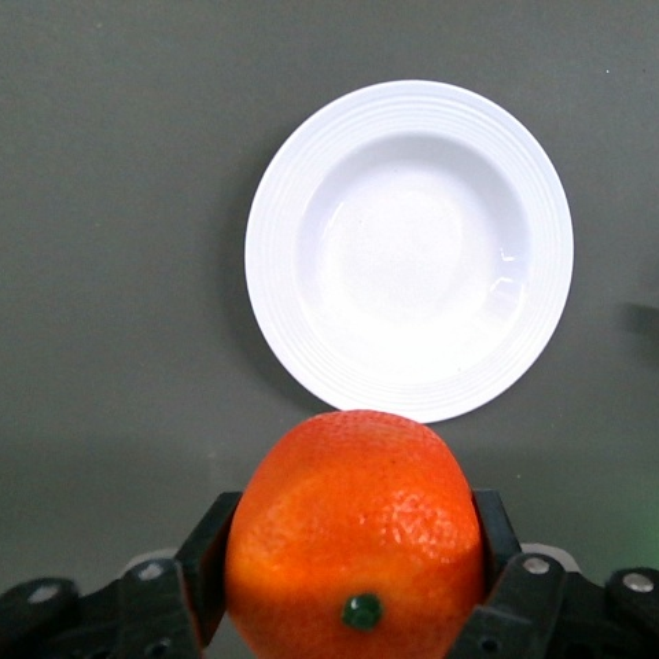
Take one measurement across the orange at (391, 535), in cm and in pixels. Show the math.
Real size ~ 6.0 cm
Edge pixels: (228, 535), (481, 535)
Size in the image = 481 - 228 = 253 px
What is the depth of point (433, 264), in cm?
37.4
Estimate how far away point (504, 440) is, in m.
0.423
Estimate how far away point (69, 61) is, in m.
0.304
